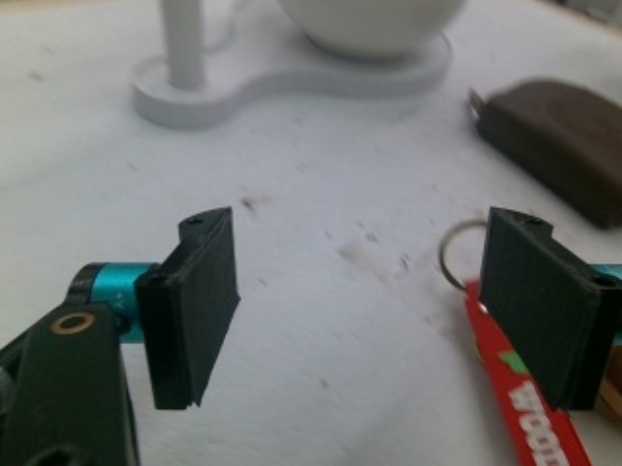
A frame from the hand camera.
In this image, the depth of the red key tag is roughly 5.0 inches.
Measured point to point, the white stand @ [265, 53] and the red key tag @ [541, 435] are 9.9 inches apart.
